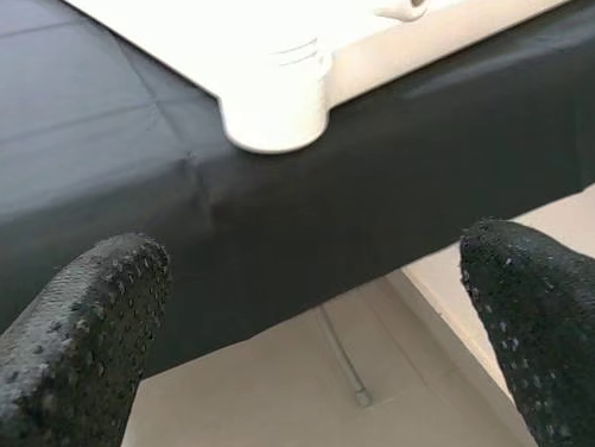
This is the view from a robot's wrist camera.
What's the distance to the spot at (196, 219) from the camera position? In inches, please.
About 9 inches.
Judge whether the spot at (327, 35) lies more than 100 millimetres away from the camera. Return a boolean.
True
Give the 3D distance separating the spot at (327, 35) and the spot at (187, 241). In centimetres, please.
About 12 centimetres.
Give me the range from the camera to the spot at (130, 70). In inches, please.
About 12 inches.
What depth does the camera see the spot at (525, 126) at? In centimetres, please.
About 28 centimetres.
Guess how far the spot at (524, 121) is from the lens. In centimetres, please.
About 28 centimetres.
